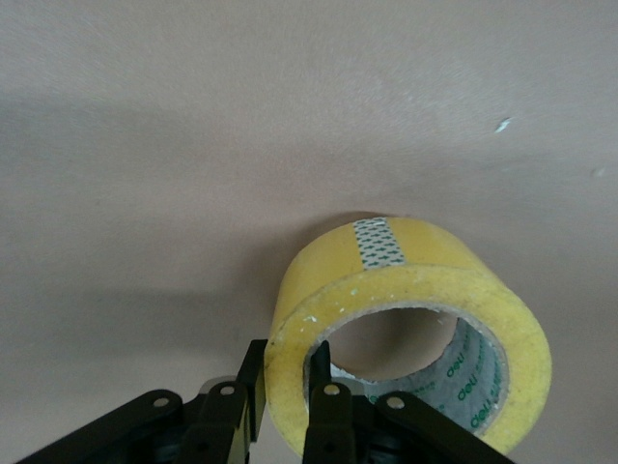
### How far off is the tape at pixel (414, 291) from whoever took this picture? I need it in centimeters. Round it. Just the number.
13

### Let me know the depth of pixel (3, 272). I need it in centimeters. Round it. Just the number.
16

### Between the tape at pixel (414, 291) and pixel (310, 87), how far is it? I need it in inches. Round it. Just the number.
4

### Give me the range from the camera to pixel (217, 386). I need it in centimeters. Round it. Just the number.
12

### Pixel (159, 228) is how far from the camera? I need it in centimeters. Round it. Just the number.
17

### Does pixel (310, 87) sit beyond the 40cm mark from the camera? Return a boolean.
false

